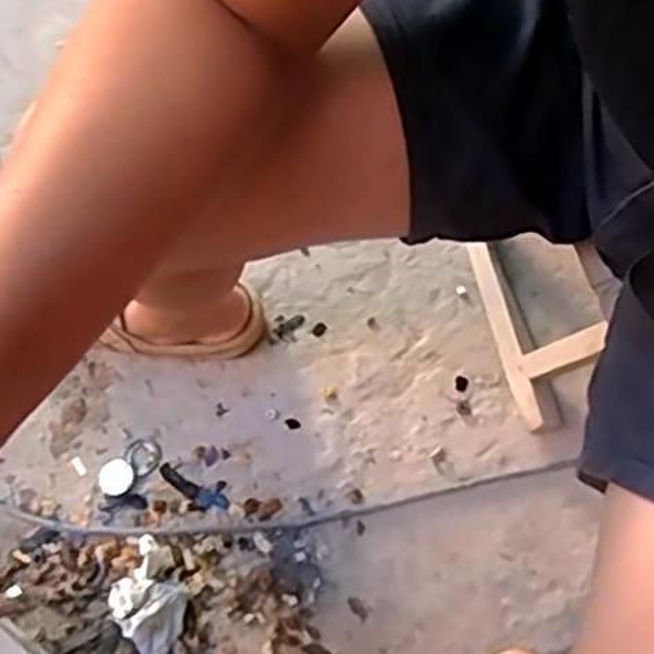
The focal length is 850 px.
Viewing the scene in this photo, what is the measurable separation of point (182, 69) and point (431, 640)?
60.5 cm

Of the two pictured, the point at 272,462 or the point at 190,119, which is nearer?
the point at 190,119

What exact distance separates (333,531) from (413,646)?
0.115 m

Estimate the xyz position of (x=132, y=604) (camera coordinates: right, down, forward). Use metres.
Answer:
(-0.160, 0.226, 0.761)

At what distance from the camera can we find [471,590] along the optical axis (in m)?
0.785

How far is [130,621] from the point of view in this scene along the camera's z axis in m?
0.748

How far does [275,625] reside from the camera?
2.531 feet

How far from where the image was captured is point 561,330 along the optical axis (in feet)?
2.791

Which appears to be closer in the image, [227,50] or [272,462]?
[227,50]

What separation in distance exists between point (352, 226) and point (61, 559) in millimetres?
479

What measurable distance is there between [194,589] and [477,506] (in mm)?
258

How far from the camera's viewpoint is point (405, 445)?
82.4cm

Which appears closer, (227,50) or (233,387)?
(227,50)

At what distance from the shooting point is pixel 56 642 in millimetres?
776

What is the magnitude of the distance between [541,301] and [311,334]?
235mm

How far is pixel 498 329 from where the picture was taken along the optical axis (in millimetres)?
835

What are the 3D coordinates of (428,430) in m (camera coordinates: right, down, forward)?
(0.098, 0.095, 0.830)

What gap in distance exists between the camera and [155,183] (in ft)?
1.025

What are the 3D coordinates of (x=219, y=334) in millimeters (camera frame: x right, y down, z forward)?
(-99, 4, 807)

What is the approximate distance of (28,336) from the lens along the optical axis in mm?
281

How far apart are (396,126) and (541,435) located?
47.9 cm
